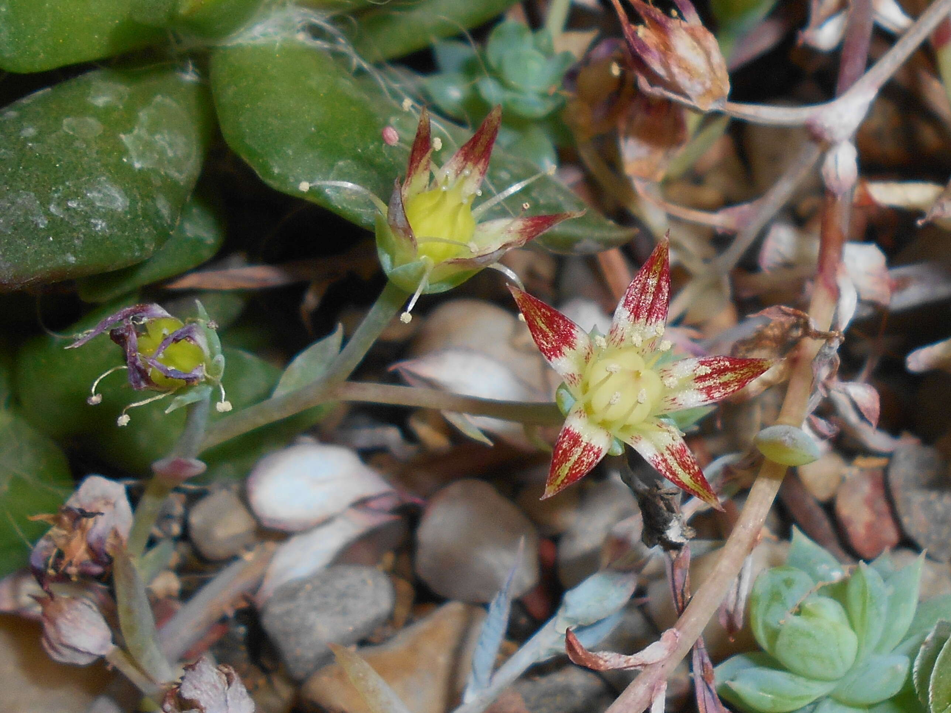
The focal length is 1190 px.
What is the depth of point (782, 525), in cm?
8.0
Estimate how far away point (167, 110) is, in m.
0.07
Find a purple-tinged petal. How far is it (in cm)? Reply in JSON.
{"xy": [706, 380], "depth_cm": 6.1}
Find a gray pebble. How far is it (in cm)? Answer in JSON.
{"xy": [326, 614], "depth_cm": 7.5}
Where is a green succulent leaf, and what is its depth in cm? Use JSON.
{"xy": [348, 141], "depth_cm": 6.7}
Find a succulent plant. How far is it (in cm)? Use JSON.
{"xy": [507, 86], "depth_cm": 8.1}
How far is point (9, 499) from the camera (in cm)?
7.2
